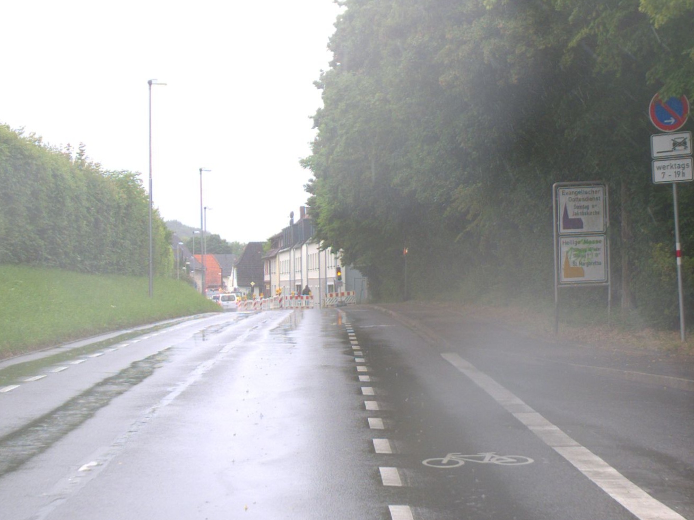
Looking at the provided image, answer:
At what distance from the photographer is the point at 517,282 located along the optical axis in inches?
1778

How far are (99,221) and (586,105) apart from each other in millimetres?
34789

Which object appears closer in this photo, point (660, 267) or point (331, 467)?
point (331, 467)

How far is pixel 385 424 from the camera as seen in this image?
15936 mm

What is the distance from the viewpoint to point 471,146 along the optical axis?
3958cm

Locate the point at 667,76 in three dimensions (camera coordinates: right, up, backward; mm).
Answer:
(4118, 2345, -23481)

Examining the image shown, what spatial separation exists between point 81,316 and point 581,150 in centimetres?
1056

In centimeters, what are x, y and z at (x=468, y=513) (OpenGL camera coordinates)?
(71, -148, -1067)

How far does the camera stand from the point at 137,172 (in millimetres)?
76264

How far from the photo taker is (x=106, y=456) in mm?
13358

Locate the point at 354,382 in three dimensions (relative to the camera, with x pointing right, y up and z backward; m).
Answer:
(0.09, -1.40, -20.91)

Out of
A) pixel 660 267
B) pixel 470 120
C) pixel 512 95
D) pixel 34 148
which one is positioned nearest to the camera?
pixel 660 267

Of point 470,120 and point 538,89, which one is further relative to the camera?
point 470,120

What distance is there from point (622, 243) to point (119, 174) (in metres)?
40.4

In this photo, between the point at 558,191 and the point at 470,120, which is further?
the point at 470,120

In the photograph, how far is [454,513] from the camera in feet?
35.0

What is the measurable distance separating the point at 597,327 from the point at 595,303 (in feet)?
7.08

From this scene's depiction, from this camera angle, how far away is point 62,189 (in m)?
52.9

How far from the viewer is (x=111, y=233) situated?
66.2m

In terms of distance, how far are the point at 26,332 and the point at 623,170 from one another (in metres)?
9.80

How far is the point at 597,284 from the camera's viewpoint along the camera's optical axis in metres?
29.1

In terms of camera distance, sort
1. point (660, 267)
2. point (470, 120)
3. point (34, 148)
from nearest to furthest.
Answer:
point (660, 267), point (470, 120), point (34, 148)

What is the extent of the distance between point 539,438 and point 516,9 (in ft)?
44.1
